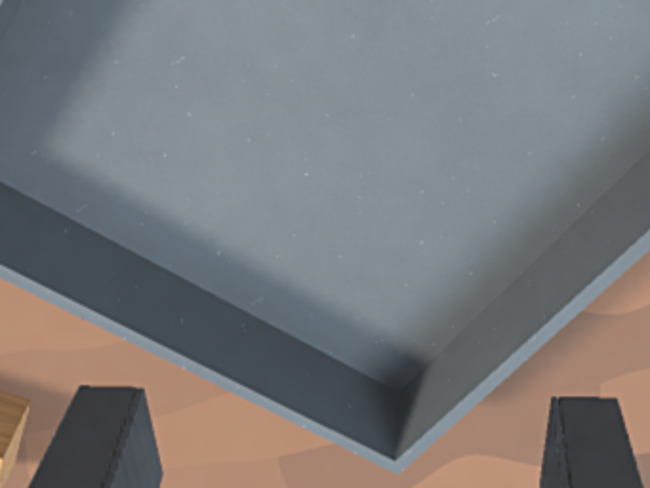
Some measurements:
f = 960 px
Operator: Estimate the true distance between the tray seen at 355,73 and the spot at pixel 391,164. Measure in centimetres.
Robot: 3.0 centimeters.
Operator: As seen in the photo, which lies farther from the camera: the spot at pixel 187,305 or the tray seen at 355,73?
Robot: The spot at pixel 187,305.
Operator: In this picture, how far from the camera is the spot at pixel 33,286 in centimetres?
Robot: 27.1 centimeters.
